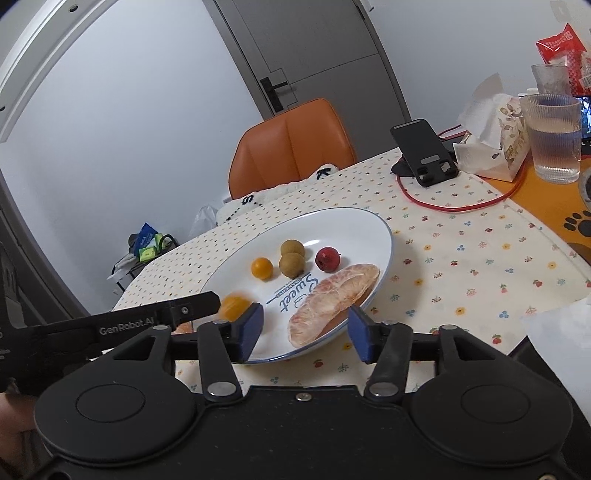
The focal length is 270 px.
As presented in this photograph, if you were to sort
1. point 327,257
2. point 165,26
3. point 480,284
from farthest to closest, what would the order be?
1. point 165,26
2. point 327,257
3. point 480,284

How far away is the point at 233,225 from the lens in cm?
56.1

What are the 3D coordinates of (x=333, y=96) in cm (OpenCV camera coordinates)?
(18.3, -92.0, 155.0)

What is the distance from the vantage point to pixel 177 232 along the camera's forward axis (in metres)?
1.94

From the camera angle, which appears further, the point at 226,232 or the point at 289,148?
the point at 289,148

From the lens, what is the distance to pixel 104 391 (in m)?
0.04

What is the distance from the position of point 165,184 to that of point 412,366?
199.5cm

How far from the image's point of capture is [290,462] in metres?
0.04

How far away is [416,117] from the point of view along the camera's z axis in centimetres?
150.4

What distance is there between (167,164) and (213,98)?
0.56m

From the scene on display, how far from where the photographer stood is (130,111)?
148.2 centimetres

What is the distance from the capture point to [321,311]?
0.20 m

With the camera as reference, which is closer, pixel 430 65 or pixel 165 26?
pixel 430 65

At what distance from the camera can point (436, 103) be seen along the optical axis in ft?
3.87

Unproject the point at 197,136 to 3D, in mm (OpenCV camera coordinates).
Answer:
(-706, -706, 1630)

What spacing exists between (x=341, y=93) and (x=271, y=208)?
135.5cm

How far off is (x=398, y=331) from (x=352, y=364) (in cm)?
10.9

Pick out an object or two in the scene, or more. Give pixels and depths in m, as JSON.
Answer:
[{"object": "plate", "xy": [351, 228], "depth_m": 0.286}]
